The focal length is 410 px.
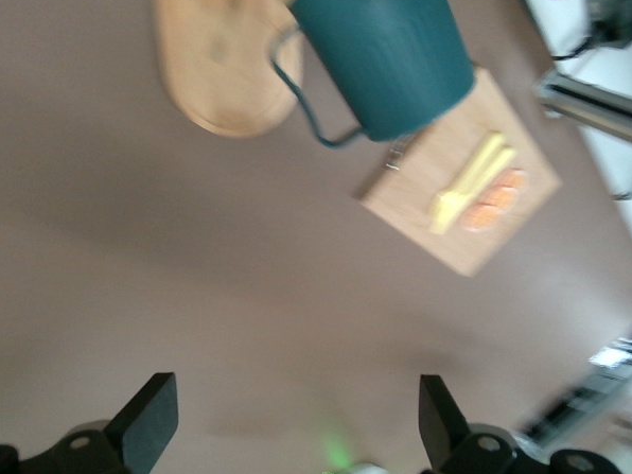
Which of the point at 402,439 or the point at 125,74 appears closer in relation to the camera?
the point at 125,74

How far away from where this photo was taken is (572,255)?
93.3 cm

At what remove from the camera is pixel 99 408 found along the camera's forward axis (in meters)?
0.63

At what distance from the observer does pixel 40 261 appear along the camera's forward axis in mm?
467

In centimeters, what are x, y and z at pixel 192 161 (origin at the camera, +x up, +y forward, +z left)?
(8.6, 47.1, 14.0)

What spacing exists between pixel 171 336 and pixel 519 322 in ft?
2.75

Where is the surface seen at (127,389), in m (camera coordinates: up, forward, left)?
(-0.234, 0.629, 0.289)

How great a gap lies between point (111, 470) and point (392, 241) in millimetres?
610

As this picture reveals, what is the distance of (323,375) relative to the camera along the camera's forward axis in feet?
2.67

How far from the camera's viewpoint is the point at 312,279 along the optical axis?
650 millimetres

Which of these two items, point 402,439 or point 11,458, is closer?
point 11,458

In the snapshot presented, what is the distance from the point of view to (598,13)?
21.86 inches

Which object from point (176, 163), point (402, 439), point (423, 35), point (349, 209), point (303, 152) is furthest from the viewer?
point (402, 439)

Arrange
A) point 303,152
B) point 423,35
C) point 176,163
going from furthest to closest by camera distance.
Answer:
point 303,152 > point 176,163 > point 423,35

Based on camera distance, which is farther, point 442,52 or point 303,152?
point 303,152

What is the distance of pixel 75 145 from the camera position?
16.37 inches

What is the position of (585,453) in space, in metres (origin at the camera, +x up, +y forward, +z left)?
(-0.052, 0.096, -0.065)

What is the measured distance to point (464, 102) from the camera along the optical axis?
0.55 m

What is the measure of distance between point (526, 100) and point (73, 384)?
78.2cm

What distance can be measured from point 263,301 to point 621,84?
2.273 ft

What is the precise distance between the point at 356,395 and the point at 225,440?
0.29 meters

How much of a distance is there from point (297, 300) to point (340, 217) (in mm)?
159

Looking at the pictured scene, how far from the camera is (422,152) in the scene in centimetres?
57.0
